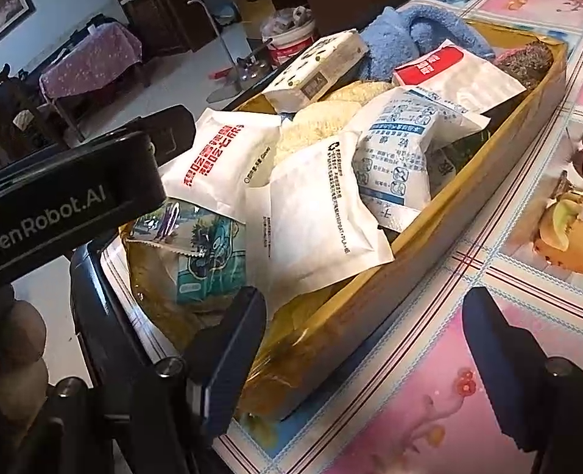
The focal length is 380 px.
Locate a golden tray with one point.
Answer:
[542,87]

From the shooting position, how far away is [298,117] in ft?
0.66

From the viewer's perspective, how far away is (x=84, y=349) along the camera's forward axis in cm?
24.6

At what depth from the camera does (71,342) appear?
145.1cm

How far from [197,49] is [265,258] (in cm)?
375.5

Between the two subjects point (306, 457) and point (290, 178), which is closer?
point (306, 457)

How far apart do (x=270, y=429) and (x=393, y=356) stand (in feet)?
0.22

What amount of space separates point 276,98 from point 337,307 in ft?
0.62

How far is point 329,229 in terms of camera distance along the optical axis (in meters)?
0.15

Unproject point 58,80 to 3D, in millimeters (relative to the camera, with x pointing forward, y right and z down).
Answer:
(2729, -2195, -1294)

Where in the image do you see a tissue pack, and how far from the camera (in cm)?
(310,75), 23.8 cm

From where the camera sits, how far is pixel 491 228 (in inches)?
6.96

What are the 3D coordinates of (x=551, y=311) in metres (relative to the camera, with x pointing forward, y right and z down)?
(0.137, 0.114, 0.037)

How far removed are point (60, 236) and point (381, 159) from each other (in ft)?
0.43

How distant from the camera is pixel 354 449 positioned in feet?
0.46

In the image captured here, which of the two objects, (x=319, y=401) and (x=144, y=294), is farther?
(x=144, y=294)

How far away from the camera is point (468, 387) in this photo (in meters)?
0.14

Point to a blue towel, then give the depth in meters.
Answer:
[411,35], 0.255 meters

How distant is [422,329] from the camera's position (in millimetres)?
162

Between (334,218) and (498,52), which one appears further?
(498,52)
